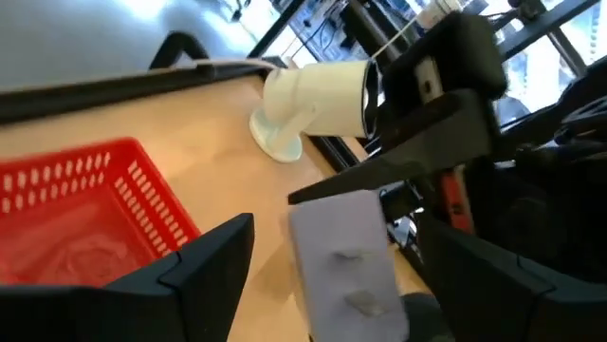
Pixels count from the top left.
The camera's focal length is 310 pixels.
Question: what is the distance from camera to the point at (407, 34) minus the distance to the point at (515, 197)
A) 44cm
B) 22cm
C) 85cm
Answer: C

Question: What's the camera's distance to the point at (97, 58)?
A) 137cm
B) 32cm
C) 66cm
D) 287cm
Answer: A

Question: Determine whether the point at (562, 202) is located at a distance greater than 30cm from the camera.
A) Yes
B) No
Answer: B

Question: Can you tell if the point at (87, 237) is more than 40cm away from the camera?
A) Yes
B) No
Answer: B

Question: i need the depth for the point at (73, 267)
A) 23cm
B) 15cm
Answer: A

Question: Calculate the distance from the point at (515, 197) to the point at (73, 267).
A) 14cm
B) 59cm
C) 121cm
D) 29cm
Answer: D

